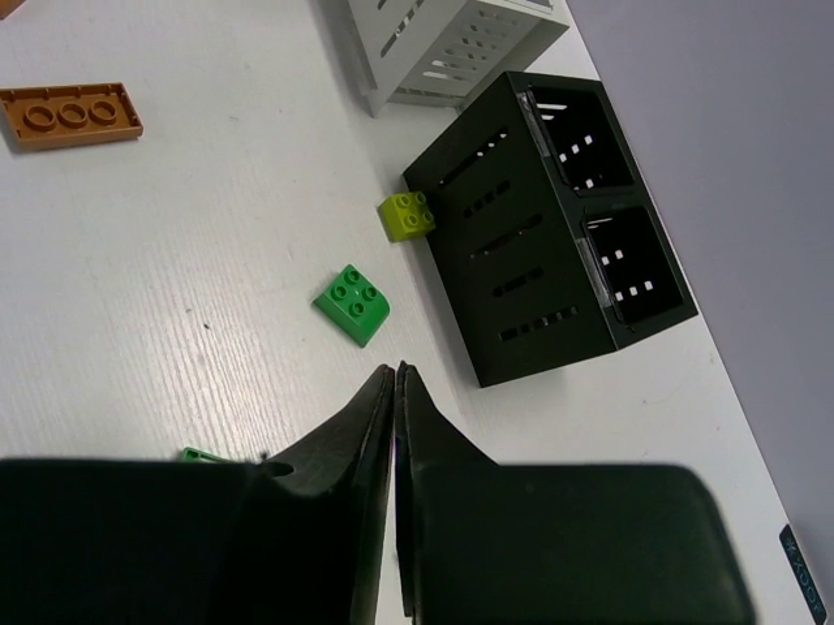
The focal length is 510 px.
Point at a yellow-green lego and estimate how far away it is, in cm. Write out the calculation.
Position in the image: (407, 215)
Endpoints: (397, 193), (415, 238)
Size in the image = √((415 − 397)² + (238 − 193)²) = 48 px
Real size ≈ 3.8 cm
Distance from the camera = focal length × real size ÷ size in the image = 510 × 3.8 ÷ 48 = 40.4 cm
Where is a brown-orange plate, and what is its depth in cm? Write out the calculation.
Position in the image: (65, 113)
Endpoints: (69, 86), (73, 146)
Size in the image = √((73 − 69)² + (146 − 86)²) = 60 px
Real size ≈ 3.5 cm
Distance from the camera = focal length × real size ÷ size in the image = 510 × 3.5 ÷ 60 = 29.8 cm
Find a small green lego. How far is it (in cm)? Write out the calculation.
Position in the image: (352, 304)
Endpoints: (331, 283), (379, 327)
Size in the image = √((379 − 331)² + (327 − 283)²) = 65 px
Real size ≈ 4.6 cm
Distance from the camera = focal length × real size ÷ size in the image = 510 × 4.6 ÷ 65 = 36.1 cm
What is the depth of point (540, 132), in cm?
31.9
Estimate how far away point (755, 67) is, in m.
0.521
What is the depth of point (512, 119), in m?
0.323
